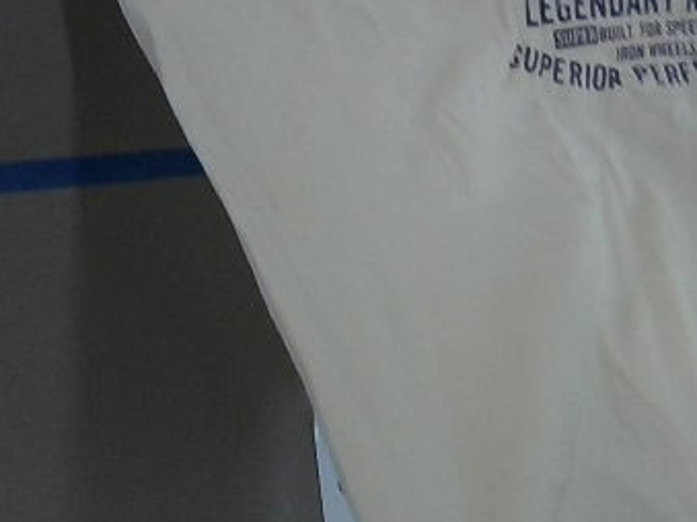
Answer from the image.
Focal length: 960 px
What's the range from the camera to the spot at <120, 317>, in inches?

Estimated at 12.9 in.

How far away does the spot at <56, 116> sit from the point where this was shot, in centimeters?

Roughly 32.0 cm from the viewpoint.

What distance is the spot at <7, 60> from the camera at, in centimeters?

31.7 cm from the camera.

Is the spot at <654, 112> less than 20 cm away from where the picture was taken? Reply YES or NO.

NO

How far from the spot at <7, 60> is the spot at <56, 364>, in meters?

I'd say 0.101 m.

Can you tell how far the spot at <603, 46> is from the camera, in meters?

That's 0.385 m.

